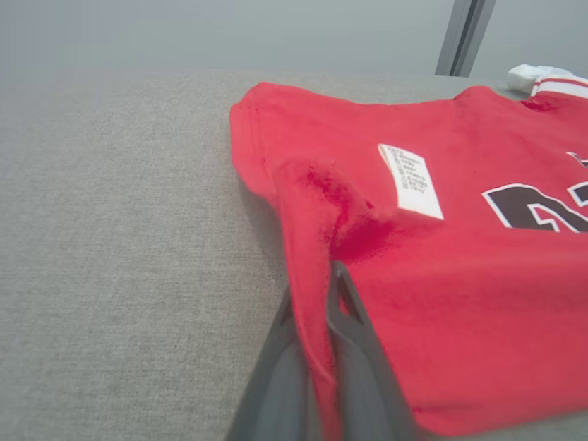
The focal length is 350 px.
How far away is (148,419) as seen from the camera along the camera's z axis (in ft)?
0.415

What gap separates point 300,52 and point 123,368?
21.67 inches

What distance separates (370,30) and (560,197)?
0.459m

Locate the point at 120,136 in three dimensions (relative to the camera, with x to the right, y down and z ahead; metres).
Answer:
(-0.119, -0.058, 0.251)

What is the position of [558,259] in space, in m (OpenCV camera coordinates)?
(0.110, 0.016, 0.135)

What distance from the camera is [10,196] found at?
0.684 feet

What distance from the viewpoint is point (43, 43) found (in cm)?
60.4

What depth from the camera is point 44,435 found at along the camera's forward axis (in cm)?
12.5

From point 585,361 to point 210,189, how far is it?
194mm

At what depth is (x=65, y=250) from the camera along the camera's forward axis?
0.178 metres

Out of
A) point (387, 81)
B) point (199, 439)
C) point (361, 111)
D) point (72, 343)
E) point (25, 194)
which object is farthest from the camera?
point (387, 81)

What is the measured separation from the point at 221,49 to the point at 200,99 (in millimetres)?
341

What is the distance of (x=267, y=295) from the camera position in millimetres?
155

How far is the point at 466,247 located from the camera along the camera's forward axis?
0.500 ft

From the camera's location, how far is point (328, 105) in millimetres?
247

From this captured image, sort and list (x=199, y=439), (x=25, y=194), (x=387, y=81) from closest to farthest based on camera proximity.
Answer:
(x=199, y=439) < (x=25, y=194) < (x=387, y=81)

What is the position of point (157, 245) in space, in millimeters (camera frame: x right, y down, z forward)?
(-67, 12, 177)

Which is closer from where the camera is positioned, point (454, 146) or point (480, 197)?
point (480, 197)

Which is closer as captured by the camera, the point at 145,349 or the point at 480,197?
the point at 145,349

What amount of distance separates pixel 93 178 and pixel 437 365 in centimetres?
20.9

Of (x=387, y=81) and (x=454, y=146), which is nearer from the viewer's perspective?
(x=454, y=146)

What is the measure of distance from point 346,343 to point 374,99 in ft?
0.860

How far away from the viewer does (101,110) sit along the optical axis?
0.928 feet
